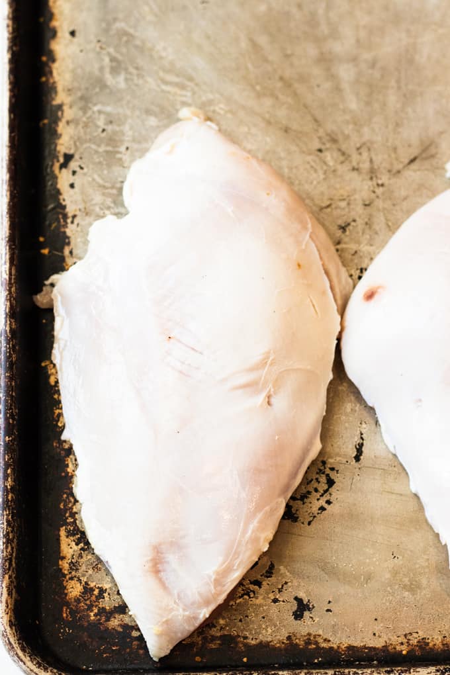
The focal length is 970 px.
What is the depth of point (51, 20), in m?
0.438
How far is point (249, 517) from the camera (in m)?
0.363
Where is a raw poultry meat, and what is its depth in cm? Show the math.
Location: (195, 370)
Edge pixels: (163, 654), (219, 135)
Span in the image = sqrt((219 - 163)^2 + (654 - 135)^2) = 522 px
Real span: about 20.0 cm
Depth = focal length * real span / span in the image = 970 * 20.0 / 522 = 37.2 cm
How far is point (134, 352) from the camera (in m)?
0.370
